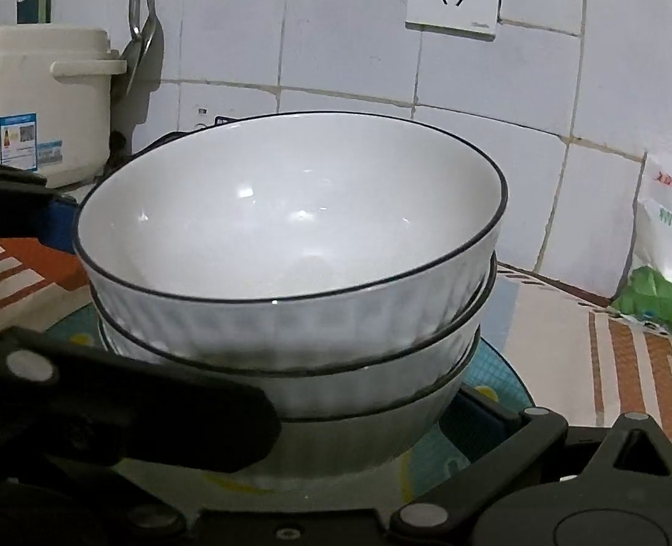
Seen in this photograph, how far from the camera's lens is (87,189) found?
494 millimetres

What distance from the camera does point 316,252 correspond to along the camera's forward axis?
16.6 cm

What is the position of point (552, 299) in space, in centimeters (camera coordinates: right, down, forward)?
(18.4, 2.2, 35.7)

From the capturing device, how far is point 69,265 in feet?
1.045

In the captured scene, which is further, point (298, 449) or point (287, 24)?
point (287, 24)

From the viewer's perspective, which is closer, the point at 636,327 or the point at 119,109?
the point at 636,327

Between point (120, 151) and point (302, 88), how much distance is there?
0.309 meters

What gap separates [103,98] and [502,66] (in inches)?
18.01

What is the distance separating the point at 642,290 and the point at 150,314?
15.26 inches

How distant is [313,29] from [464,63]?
0.159m

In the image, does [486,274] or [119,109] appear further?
[119,109]

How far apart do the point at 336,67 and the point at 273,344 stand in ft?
1.370

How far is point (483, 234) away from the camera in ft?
0.287

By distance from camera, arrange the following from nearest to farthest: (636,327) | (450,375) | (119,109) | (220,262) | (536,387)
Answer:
(450,375), (220,262), (536,387), (636,327), (119,109)

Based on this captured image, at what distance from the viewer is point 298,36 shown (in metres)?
0.435

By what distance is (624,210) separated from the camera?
35.7 cm

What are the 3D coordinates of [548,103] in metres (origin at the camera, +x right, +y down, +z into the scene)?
(0.193, -0.150, 0.358)

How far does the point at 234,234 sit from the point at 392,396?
94mm

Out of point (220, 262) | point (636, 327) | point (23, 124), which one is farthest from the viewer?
point (23, 124)

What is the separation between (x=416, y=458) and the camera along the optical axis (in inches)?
6.15

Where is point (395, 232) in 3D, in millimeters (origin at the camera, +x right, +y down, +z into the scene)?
(20, -13, 154)

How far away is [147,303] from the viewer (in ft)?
0.254

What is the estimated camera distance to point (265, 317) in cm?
7.5
